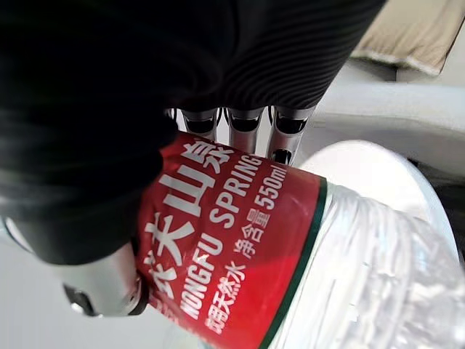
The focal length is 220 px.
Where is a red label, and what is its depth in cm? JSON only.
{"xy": [227, 214], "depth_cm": 7.9}
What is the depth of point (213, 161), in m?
0.088
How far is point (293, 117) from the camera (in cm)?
10.8
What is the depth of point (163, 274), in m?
0.079
